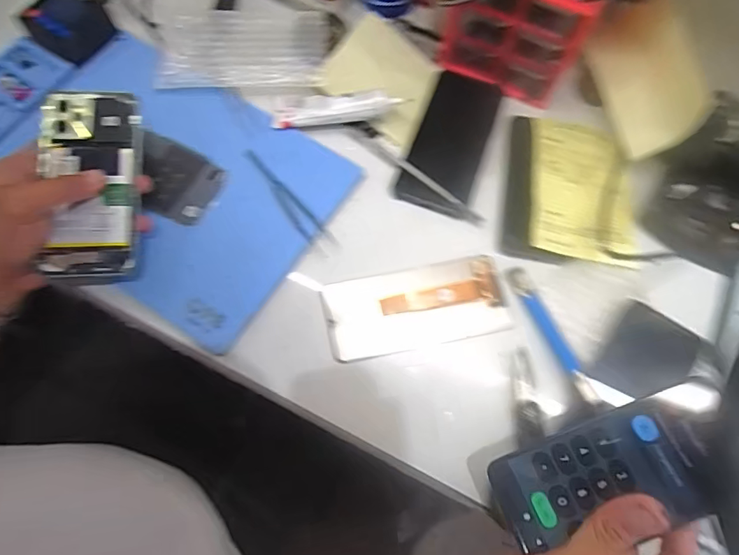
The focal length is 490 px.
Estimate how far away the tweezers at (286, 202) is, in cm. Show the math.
Edges: (249, 149), (333, 245)
Physical size parallel to the image plane ≈ 11.9 cm
Size in pixels = √((333 - 249)² + (245 - 149)²) = 128 px
Distance = focal length × physical size / size in pixels = 490 × 11.9 / 128 = 45.6 cm
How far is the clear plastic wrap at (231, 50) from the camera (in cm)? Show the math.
Edges: (160, 50), (328, 48)
Physical size parallel to the image plane ≈ 17.3 cm
Size in pixels = √((328 - 160)² + (50 - 48)²) = 168 px
Distance = focal length × physical size / size in pixels = 490 × 17.3 / 168 = 50.5 cm
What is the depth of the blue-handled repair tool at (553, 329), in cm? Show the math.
Edges: (510, 268), (595, 405)
Physical size parallel to the image plane ≈ 13.9 cm
Size in pixels = √((595 - 510)² + (405 - 268)²) = 161 px
Distance = focal length × physical size / size in pixels = 490 × 13.9 / 161 = 42.3 cm
